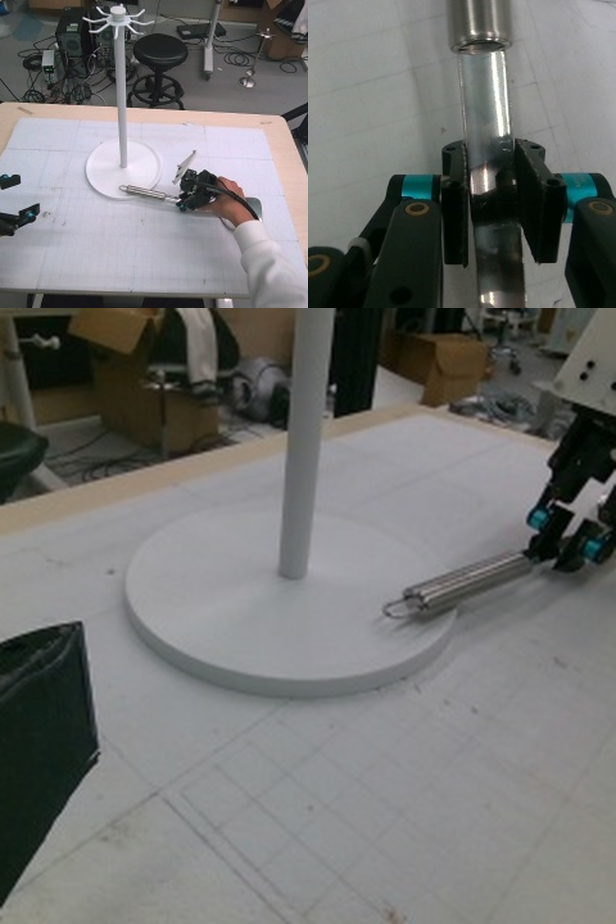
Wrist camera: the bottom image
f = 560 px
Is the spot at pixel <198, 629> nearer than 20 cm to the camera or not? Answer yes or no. no
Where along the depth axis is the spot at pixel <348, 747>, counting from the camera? 25.6 cm
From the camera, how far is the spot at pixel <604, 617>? 36.5 cm
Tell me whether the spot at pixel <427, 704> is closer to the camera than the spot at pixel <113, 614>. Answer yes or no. yes
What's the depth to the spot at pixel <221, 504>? 46.5 cm
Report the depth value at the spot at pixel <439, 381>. 262.4 cm
